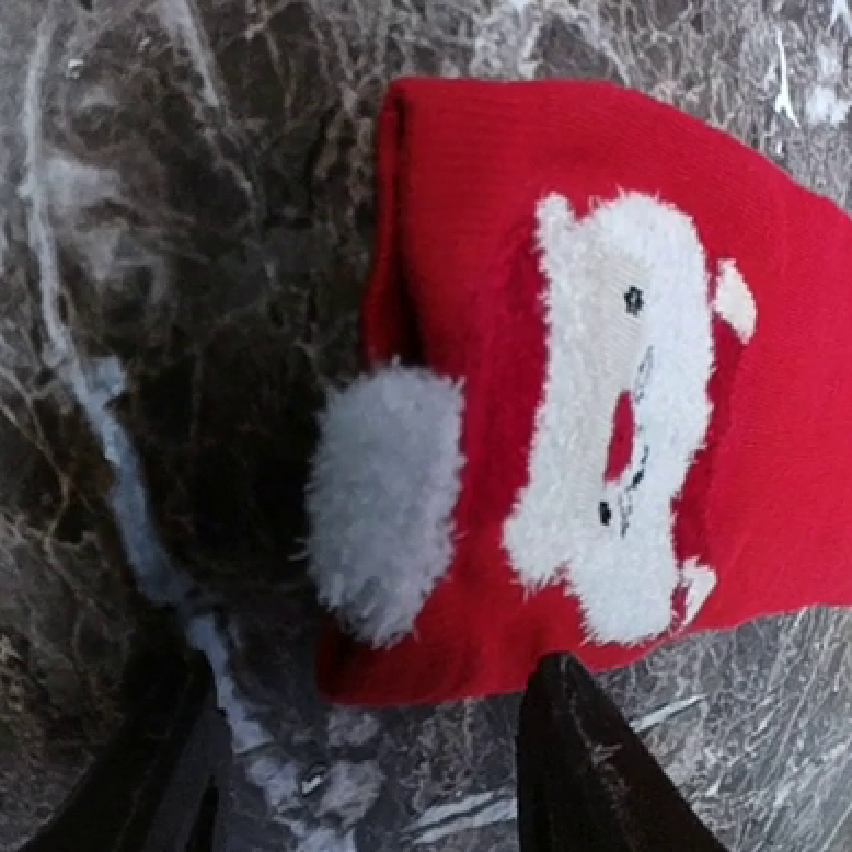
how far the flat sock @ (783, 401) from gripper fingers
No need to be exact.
8 cm.

